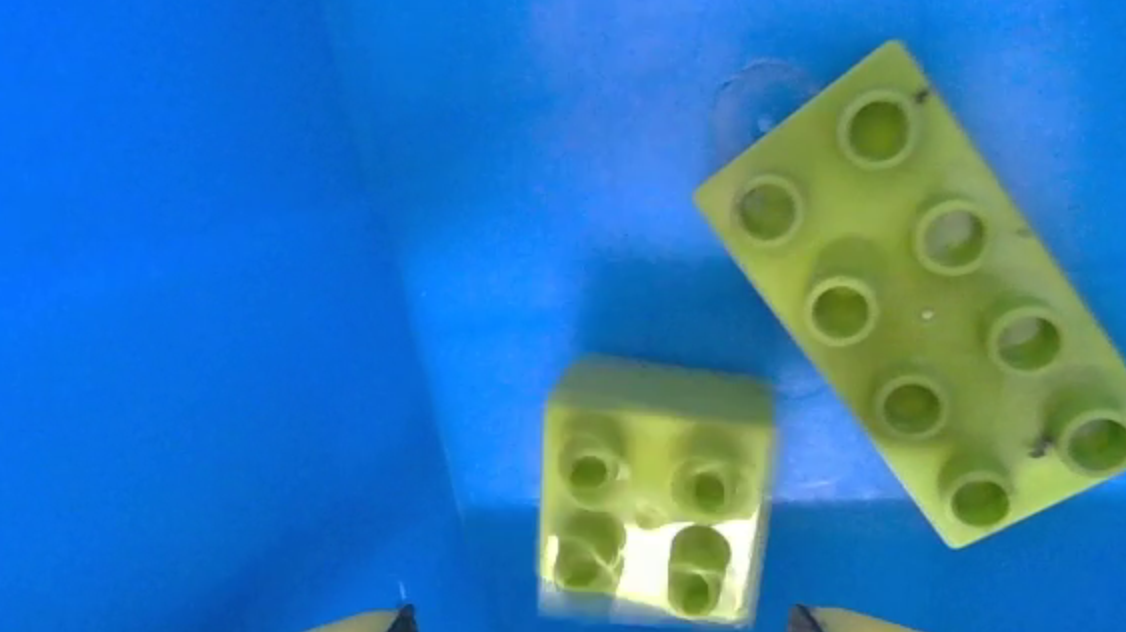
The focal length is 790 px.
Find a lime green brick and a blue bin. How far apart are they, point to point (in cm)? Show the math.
Lime green brick: at (865, 217), depth ≈ 9.8 cm
Blue bin: at (331, 153), depth ≈ 11.7 cm
Difference in the image plane ≈ 7.4 cm
Depth difference = 11.7 - 9.8 = 1.9 cm
Straight-line distance = √(difference in the image plane² + depth difference²) = √(7.4² + 1.9²) = 7.6 cm
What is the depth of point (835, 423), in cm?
12.0
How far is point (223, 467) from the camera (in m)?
0.092
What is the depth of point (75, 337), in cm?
7.6
